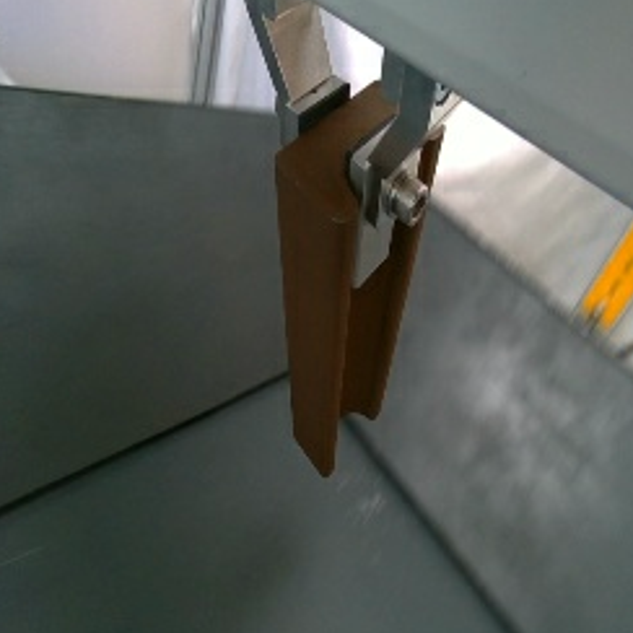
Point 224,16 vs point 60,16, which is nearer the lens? point 60,16
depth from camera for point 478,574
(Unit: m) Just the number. 0.347
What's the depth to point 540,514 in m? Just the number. 0.350
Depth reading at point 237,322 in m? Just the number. 0.390
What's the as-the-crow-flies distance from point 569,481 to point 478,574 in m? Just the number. 0.100
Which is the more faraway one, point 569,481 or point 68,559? point 569,481
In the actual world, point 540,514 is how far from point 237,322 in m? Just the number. 0.300
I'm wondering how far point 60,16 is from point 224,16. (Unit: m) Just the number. 0.285
